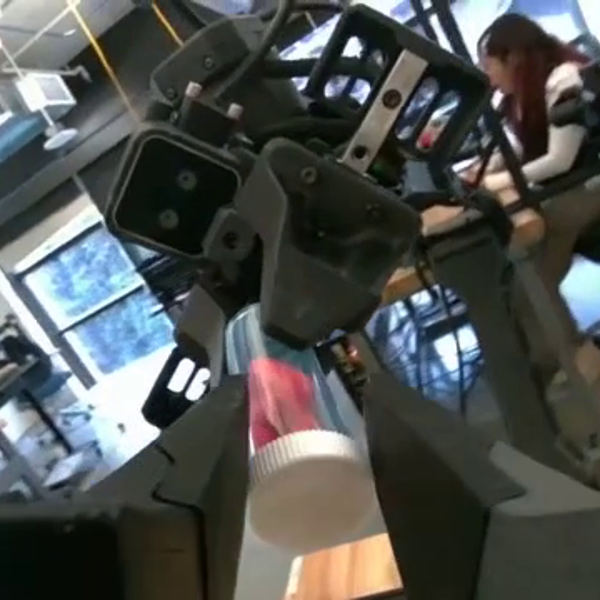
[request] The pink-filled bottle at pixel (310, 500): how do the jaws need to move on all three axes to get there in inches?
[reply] 0.0 inches to the right; 0.5 inches down; 0.6 inches back
